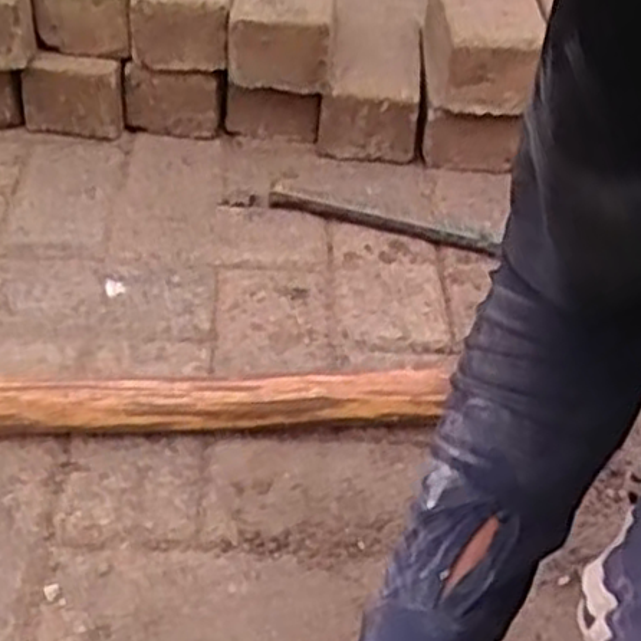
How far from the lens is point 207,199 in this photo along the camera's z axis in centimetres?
102.6

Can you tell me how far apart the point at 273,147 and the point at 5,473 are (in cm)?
53.0

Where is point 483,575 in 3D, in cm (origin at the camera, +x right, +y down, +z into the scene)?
(6.5, 10.2, 39.2)

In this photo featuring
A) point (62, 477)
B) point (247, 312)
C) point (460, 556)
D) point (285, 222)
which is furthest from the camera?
point (285, 222)

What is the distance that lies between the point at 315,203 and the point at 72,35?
31.4cm

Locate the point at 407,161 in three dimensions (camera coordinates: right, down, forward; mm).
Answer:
(96, -176, 1098)

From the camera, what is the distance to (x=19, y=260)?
0.92 meters

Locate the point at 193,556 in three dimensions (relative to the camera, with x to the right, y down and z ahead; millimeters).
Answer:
(-89, 166, 681)

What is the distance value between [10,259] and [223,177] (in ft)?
0.83

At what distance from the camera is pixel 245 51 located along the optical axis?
3.309 feet

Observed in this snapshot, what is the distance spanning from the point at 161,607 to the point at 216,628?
0.04 metres

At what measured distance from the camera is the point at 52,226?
3.180 ft

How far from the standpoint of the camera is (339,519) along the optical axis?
2.352 ft

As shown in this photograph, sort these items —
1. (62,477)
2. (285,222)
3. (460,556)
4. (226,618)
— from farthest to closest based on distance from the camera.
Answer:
(285,222), (62,477), (226,618), (460,556)

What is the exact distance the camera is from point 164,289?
0.90m

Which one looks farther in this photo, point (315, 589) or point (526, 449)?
point (315, 589)

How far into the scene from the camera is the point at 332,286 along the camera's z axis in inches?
36.48

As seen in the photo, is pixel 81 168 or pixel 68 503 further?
pixel 81 168

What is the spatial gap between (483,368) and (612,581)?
0.17 m

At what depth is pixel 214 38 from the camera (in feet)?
3.37

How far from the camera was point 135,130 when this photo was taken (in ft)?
3.63

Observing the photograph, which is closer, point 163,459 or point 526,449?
point 526,449

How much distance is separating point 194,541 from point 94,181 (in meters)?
0.48
